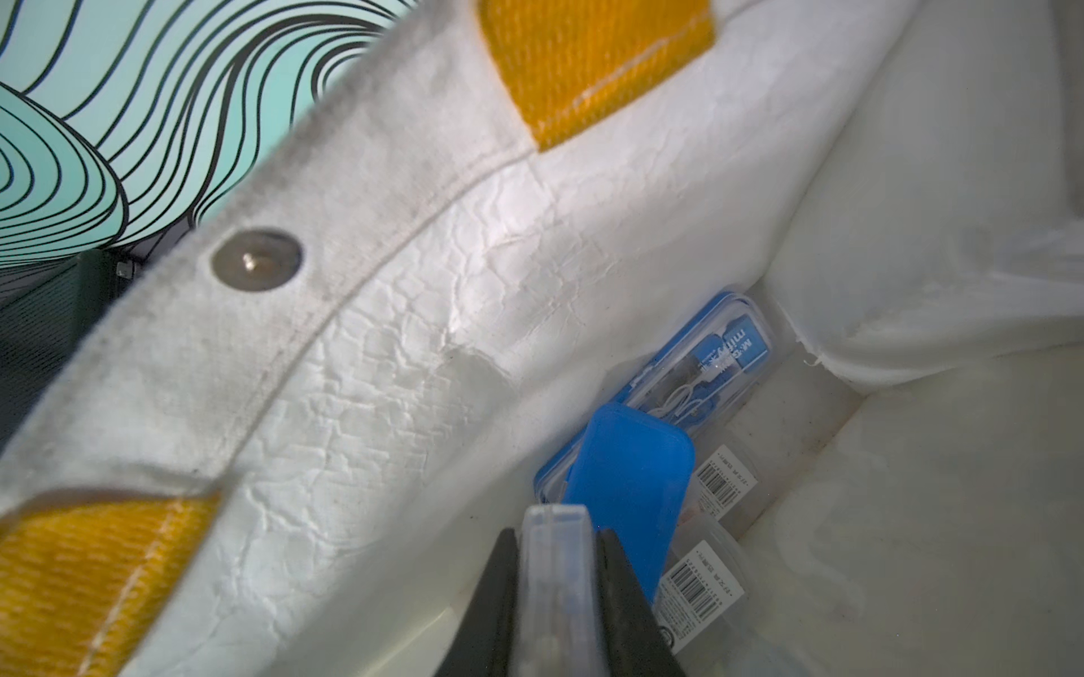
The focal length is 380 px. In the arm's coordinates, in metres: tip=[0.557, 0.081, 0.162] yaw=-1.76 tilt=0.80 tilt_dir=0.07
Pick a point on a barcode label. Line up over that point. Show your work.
Barcode label: pixel (698, 586)
Going straight down, the gripper lands at: (590, 517)
Offset right in the picture ≈ 0.041 m
Offset up in the picture ≈ -0.027 m
Picture right, in the arm's axes = (cos(yaw), sin(yaw)) = (cos(-1.76), sin(-1.76)) = (-0.188, -0.982)
Picture up, in the arm's axes = (-sin(yaw), cos(yaw)) = (0.982, -0.188)
Move = offset right × picture right + offset up × picture up = 0.041 × (-0.188, -0.982) + (-0.027) × (0.982, -0.188) = (-0.034, -0.035) m
Goal = tip + move = (0.557, 0.081) + (-0.034, -0.035) = (0.523, 0.046) m
Distance to move = √((-0.034)² + (-0.035)²) = 0.049 m
Lined up already (within 0.02 m)? 0.049 ≥ 0.02, so no
